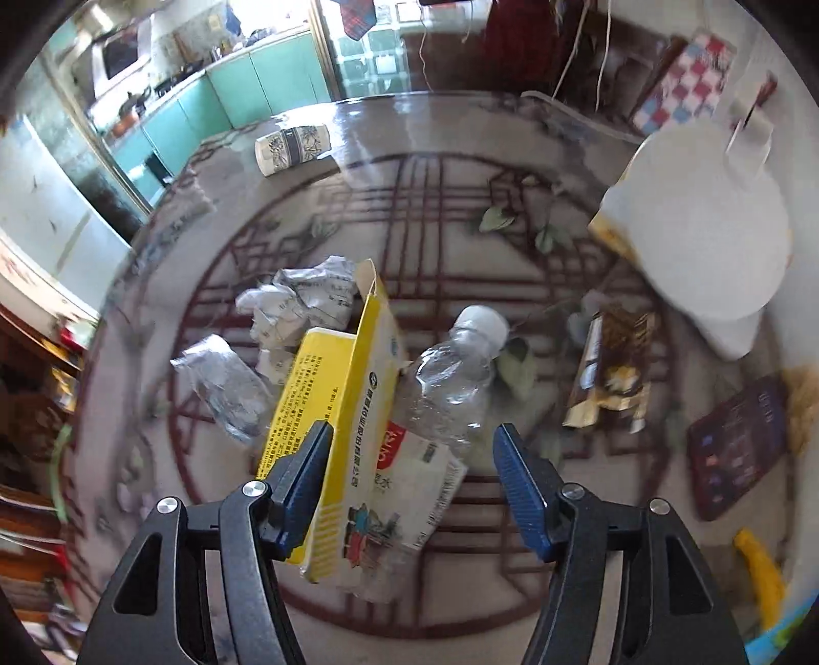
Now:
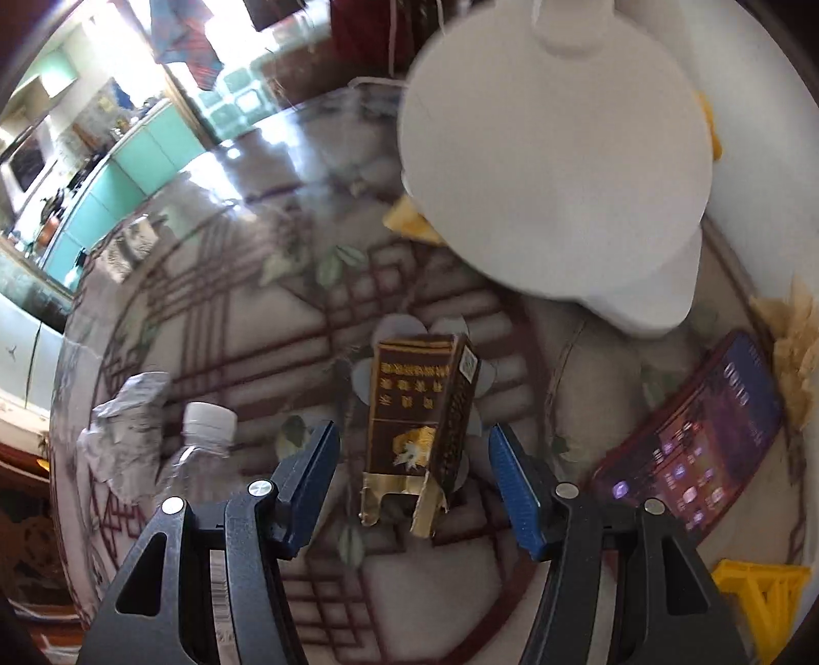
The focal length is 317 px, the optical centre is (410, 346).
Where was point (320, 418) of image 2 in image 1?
[542, 344]
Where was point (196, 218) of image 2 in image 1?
[388, 148]
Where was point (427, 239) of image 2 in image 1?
[614, 249]
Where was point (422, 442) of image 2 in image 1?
[622, 374]
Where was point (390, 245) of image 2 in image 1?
[588, 242]
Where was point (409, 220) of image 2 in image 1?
[605, 231]
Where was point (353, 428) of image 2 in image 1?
[567, 358]
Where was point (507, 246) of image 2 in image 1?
[673, 273]
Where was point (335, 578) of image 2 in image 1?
hidden
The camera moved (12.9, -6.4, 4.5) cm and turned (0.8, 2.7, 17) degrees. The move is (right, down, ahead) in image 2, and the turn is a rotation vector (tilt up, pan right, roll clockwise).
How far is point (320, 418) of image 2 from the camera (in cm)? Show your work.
Match in image 1: (542, 344)
Lens distortion: too large to triangulate
Depth by eye: about 16.9 cm
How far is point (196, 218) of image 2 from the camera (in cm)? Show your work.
Match in image 1: (388, 148)
Lens distortion: too large to triangulate
Depth by eye: about 27.9 cm
